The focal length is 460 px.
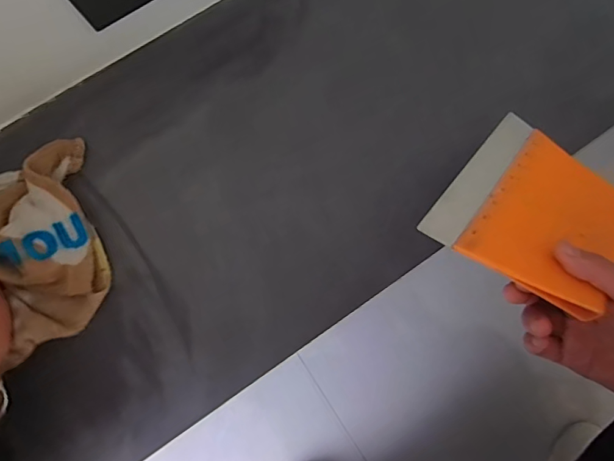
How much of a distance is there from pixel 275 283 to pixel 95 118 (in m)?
0.251

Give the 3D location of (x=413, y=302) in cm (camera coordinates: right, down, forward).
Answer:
(16.4, 10.9, 69.9)

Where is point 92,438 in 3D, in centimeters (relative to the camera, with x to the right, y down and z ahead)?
(-19.0, 18.5, 43.0)

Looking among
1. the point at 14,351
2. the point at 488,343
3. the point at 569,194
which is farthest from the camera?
the point at 488,343

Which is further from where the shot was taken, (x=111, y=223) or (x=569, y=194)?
(x=111, y=223)

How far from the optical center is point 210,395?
1.417 feet

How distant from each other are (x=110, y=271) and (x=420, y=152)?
32.3cm

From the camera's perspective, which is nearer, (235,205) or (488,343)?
(235,205)

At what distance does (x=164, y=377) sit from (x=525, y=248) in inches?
13.06

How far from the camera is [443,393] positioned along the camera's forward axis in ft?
2.269

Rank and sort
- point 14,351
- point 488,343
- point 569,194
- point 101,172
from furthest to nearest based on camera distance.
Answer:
1. point 488,343
2. point 101,172
3. point 14,351
4. point 569,194

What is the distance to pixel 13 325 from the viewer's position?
420 millimetres

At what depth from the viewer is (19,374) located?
0.430 metres

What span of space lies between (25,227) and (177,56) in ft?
0.717

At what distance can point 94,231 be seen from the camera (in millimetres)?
441

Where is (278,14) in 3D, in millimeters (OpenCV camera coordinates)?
(-31, -233, 478)

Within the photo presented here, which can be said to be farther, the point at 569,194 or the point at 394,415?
the point at 394,415

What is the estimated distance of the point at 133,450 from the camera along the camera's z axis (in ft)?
1.398

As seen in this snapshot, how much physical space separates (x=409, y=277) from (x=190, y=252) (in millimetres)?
371

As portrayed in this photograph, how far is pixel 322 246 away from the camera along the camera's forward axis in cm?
44.2

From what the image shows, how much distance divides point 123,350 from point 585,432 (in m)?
0.621

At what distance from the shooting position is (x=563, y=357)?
32.9 centimetres

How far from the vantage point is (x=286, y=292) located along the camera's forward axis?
440mm
